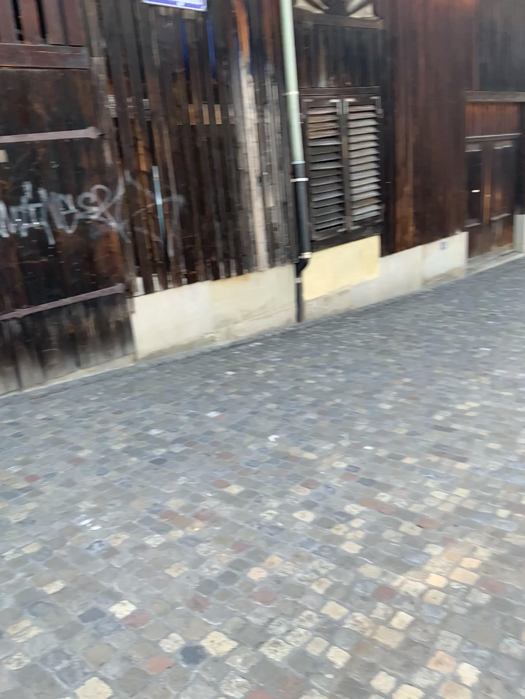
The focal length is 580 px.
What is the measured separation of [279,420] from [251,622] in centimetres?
218

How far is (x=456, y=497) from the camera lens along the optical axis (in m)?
3.12

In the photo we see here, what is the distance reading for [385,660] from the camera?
79.1 inches

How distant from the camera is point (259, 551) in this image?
267 centimetres

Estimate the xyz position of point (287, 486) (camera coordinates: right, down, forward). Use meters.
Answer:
(0.13, 0.79, 3.30)

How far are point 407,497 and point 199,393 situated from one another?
2.30 metres

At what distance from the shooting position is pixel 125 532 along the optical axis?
285cm

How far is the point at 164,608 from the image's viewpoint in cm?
229

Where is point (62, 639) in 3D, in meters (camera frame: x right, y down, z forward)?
(-0.74, 1.07, 2.13)

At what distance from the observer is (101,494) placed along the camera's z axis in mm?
3258

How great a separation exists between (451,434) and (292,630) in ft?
7.26

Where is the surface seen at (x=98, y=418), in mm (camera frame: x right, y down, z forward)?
(-1267, 540, 4469)

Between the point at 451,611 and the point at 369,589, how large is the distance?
32cm

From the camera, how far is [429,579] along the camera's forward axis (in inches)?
96.3

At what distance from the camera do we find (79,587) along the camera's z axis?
2436 millimetres

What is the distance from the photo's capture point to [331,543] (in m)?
2.72

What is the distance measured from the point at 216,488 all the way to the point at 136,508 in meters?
0.45
